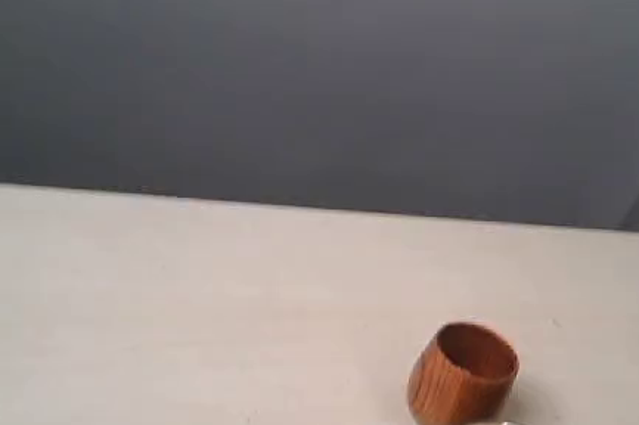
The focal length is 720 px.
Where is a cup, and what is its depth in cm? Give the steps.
Pixel: (462, 378)
Endpoints: (417, 359), (502, 401)
Size in the image = √((502 - 417)² + (401 - 359)²) = 95 px
Actual size ≈ 7.1 cm
Depth = focal length · actual size / size in the image = 720 · 7.1 / 95 = 53.8 cm
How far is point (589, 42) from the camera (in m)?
1.065
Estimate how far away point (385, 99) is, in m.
1.026
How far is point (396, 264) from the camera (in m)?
0.766
